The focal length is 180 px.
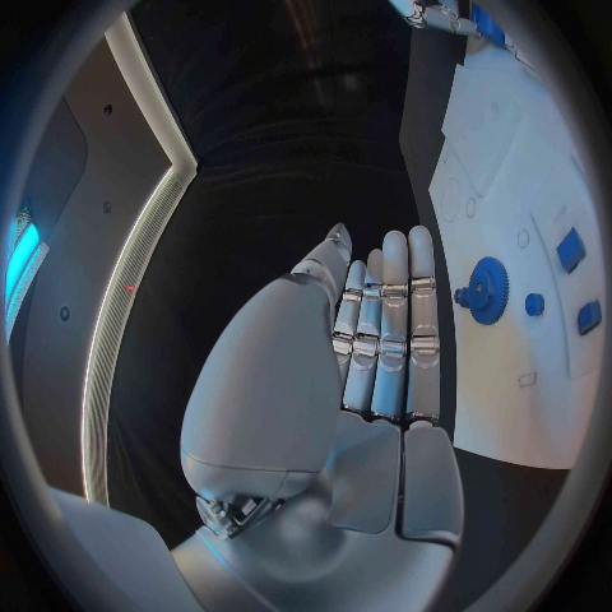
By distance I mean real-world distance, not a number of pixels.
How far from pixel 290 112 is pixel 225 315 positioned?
1.343m

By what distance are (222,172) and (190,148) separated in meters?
0.679

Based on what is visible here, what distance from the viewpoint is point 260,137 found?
1221 millimetres

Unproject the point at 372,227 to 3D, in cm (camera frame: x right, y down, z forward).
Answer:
(31.1, -30.6, 78.2)

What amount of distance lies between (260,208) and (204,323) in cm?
61.3

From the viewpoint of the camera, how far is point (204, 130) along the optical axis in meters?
1.235

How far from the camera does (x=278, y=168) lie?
1.055 metres

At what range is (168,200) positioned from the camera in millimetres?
1237

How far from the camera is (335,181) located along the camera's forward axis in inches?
36.07

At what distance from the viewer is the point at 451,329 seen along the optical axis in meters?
0.217

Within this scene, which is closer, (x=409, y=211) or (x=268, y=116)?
(x=409, y=211)

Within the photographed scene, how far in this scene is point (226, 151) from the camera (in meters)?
1.329

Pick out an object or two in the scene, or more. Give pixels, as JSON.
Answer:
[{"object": "blue gear", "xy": [486, 287]}]

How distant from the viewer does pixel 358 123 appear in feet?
3.197

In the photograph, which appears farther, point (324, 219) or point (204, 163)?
point (204, 163)

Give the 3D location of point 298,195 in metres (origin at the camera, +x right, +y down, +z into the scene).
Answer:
(-0.056, -0.510, 0.930)

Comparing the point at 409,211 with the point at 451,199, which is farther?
the point at 409,211

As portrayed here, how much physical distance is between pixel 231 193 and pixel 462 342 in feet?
4.499
